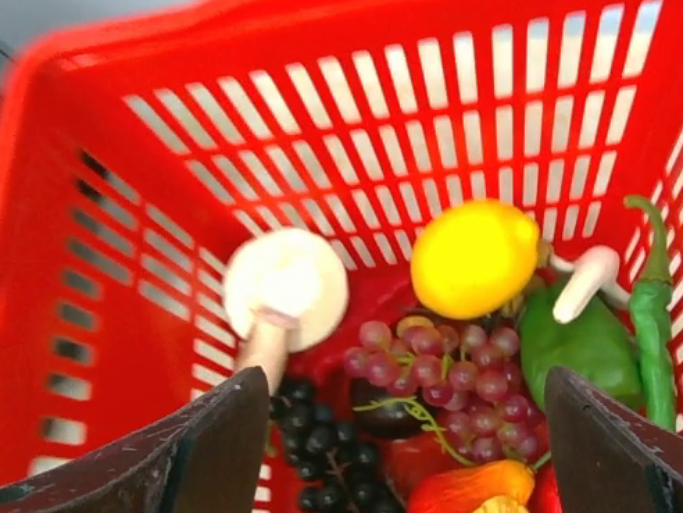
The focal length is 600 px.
jaw tips to the lemon at (476, 256) forward along the gripper's pointing direction - 0.161 m
gripper lateral delta to the lemon at (476, 256) - 0.036 m to the right
